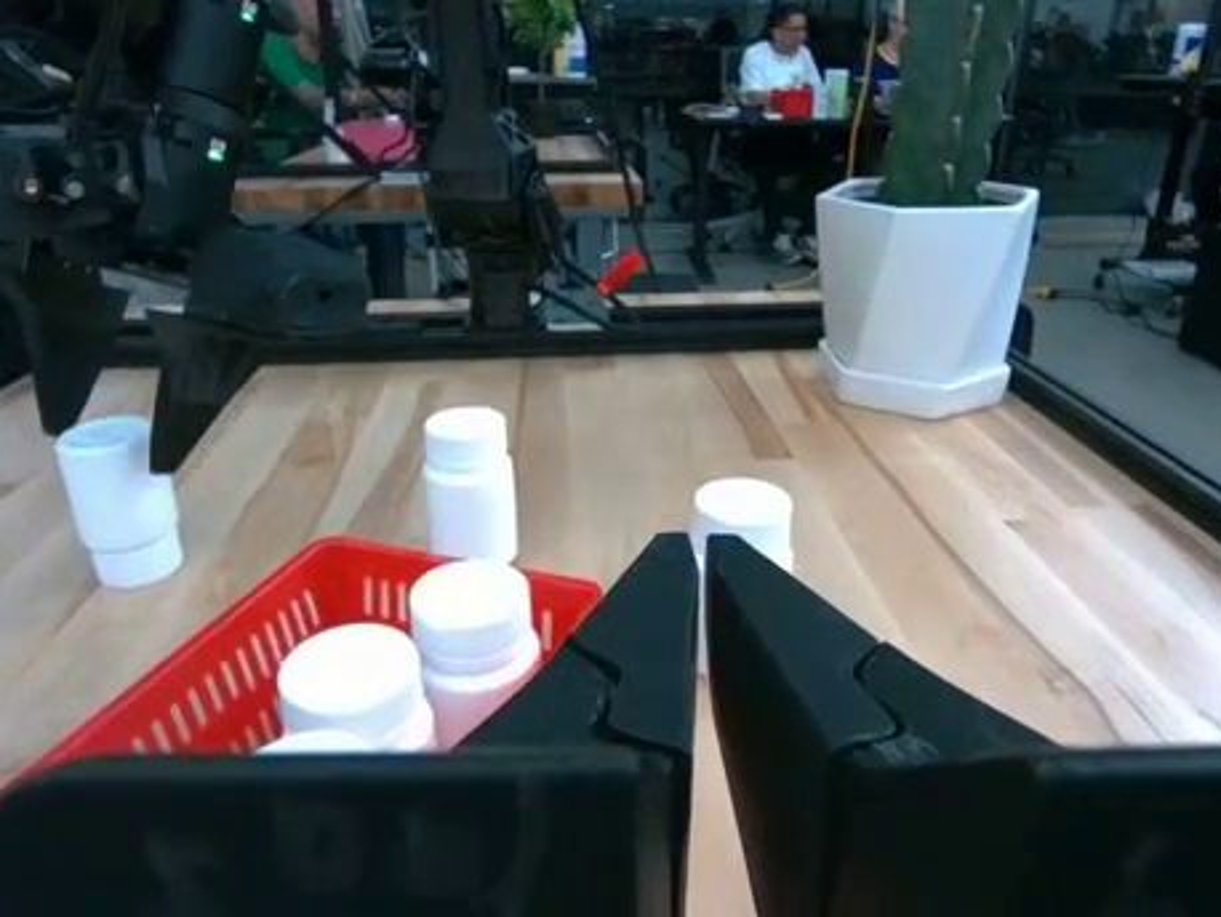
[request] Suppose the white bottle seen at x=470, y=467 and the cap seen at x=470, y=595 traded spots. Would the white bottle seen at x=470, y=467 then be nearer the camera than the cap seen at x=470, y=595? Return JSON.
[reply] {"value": "yes"}
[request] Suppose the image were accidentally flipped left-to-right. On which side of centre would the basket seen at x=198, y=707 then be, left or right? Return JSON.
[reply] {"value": "right"}
